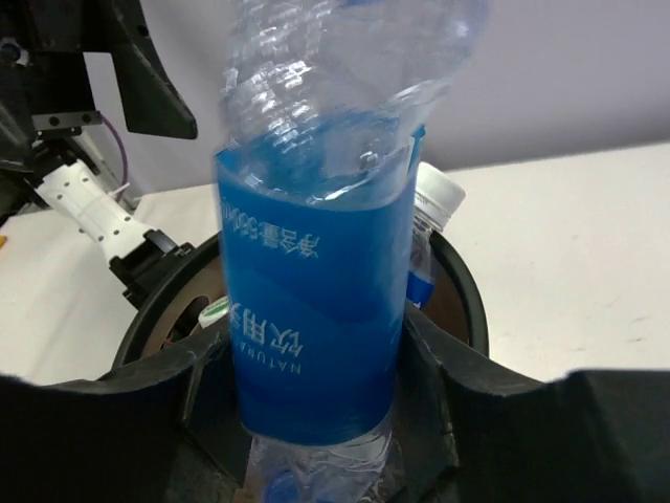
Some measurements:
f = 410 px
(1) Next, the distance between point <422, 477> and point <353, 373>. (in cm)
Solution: 2.8 centimetres
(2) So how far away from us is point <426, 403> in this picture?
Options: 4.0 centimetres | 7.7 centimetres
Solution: 7.7 centimetres
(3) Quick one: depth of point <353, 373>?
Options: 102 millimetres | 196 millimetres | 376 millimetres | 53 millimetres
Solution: 102 millimetres
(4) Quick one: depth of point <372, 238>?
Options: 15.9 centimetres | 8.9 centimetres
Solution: 8.9 centimetres
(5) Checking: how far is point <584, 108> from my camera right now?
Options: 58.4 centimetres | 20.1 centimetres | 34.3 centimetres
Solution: 58.4 centimetres
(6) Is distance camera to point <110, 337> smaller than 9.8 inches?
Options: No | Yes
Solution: No
